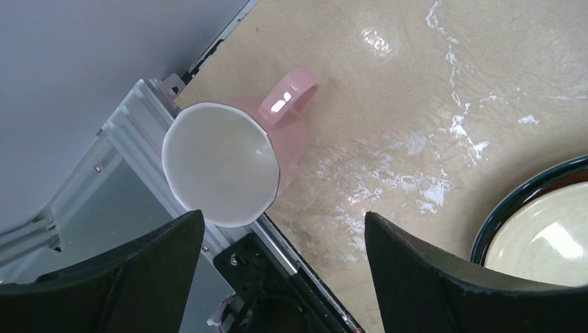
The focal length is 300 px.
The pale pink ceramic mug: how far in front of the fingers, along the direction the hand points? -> approximately 7.0 centimetres
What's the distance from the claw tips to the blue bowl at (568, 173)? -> approximately 20.0 centimetres
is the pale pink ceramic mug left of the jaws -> yes
